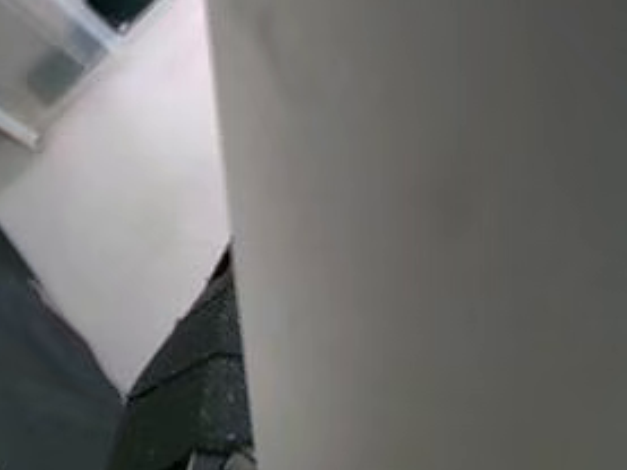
Is it the case that the point at [173, 371] is closer to the camera than the point at [444, 342]?
Answer: no
Give the 3D distance separating the point at [286, 335] and the point at [173, 371].
Answer: about 1.0 inches
distance camera the point at [519, 102]
Answer: about 1.7 inches
Which is further off, the point at [614, 82] or the point at [155, 369]?
Answer: the point at [155, 369]
Estimate depth: the point at [286, 335].
Answer: about 2.3 inches
camera to the point at [130, 455] distance pls
Answer: about 2.9 inches
Could you work out the distance between the point at [519, 102] and the point at [130, 455]?
Answer: about 1.7 inches
